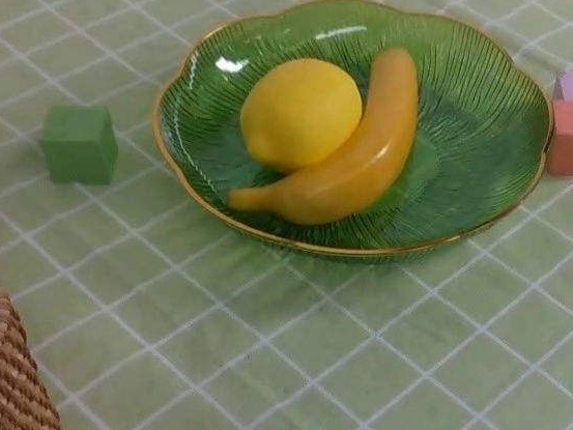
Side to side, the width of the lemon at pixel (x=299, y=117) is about 3.1 inches.
